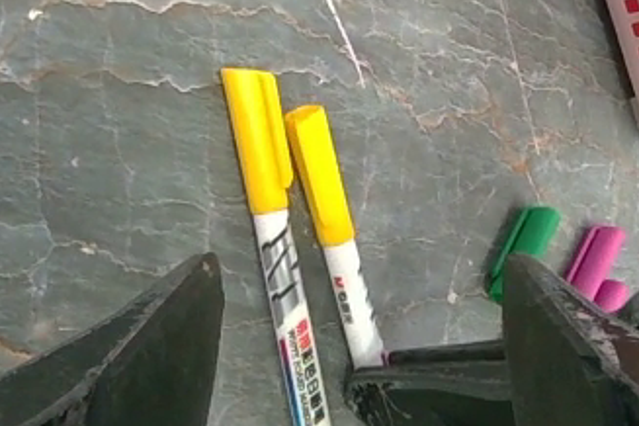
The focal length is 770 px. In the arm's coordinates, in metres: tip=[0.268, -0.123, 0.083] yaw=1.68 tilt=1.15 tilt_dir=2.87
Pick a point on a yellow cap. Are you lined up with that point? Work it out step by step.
Yellow cap: at (305, 122)
Where the gripper would land if lowered straight down: (187, 274)
Gap right in the image ≈ 0.028 m
Gap up in the image ≈ 0.042 m
Image right, in the arm's axes = (cos(yaw), sin(yaw)) = (cos(1.68), sin(1.68)) = (-0.109, 0.994)
Image up, in the arm's axes = (-sin(yaw), cos(yaw)) = (-0.994, -0.109)
Move = gap right * image right + gap up * image up = 0.028 * (-0.109, 0.994) + 0.042 * (-0.994, -0.109) = (-0.045, 0.023) m
Goal = tip + move = (0.268, -0.123) + (-0.045, 0.023) = (0.223, -0.100) m
Length of the move = sqrt((-0.045)^2 + 0.023^2) = 0.051 m
Lined up (within 0.02 m)? 0.051 >= 0.02, so no
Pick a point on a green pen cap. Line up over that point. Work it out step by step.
Green pen cap: at (536, 225)
Where the gripper would land if lowered straight down: (187, 274)
Gap right in the image ≈ 0.134 m
Gap up in the image ≈ 0.018 m
Image right, in the arm's axes = (cos(yaw), sin(yaw)) = (cos(1.68), sin(1.68)) = (-0.109, 0.994)
Image up, in the arm's axes = (-sin(yaw), cos(yaw)) = (-0.994, -0.109)
Move = gap right * image right + gap up * image up = 0.134 * (-0.109, 0.994) + 0.018 * (-0.994, -0.109) = (-0.032, 0.131) m
Goal = tip + move = (0.268, -0.123) + (-0.032, 0.131) = (0.236, 0.008) m
Length of the move = sqrt((-0.032)^2 + 0.131^2) = 0.135 m
Lined up already (within 0.02 m)? 0.135 >= 0.02, so no
